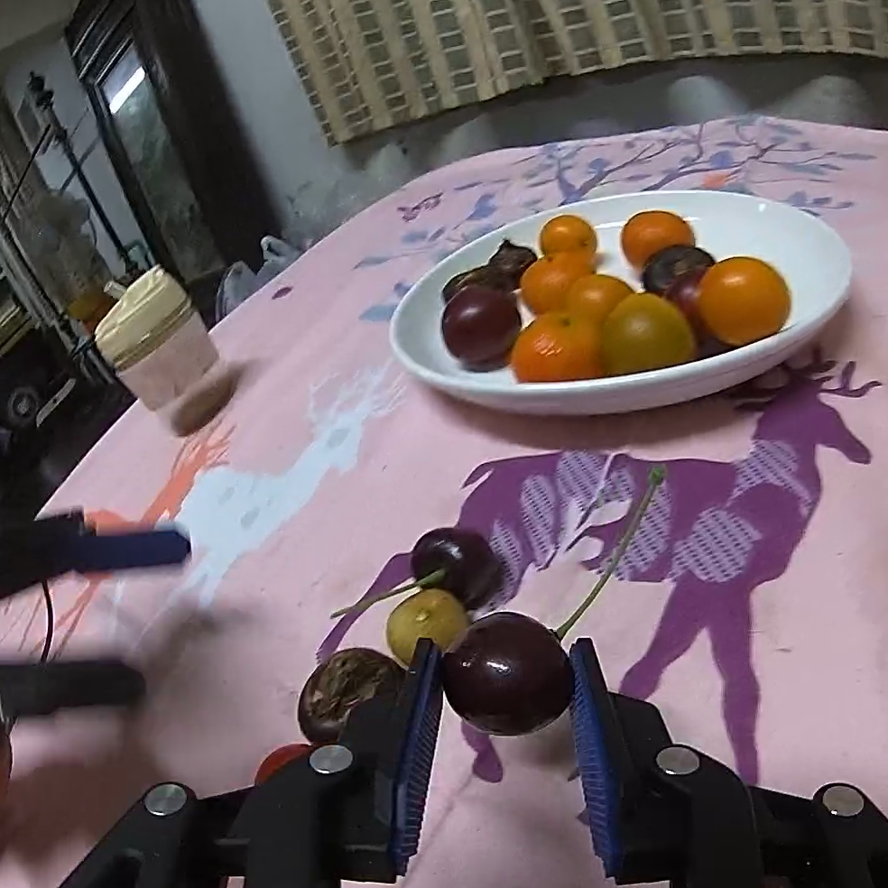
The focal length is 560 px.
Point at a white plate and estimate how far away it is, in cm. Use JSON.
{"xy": [806, 248], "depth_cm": 24.9}
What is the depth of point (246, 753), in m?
0.175
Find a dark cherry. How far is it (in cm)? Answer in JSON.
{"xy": [480, 318], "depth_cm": 25.8}
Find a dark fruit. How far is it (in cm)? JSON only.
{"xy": [504, 676], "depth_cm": 11.7}
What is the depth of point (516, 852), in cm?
13.0
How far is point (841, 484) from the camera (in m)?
0.171
